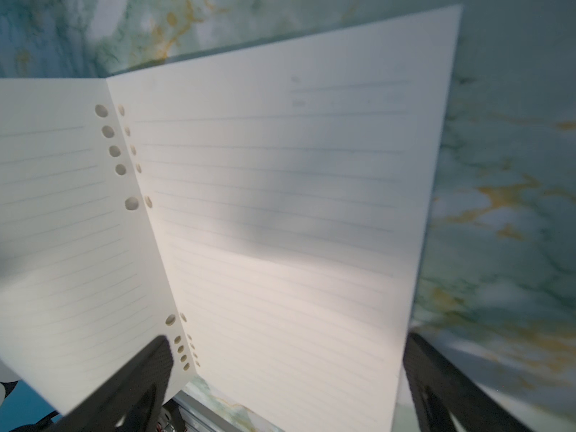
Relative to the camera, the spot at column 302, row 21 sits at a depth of 0.075 m.
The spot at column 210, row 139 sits 0.102 m from the camera.
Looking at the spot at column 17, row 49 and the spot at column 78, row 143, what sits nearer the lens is the spot at column 78, row 143.
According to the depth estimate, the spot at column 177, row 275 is 0.152 m from the camera.
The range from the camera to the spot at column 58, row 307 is 0.114 m.
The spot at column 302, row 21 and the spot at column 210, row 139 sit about 0.053 m from each other.
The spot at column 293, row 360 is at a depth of 0.131 m.
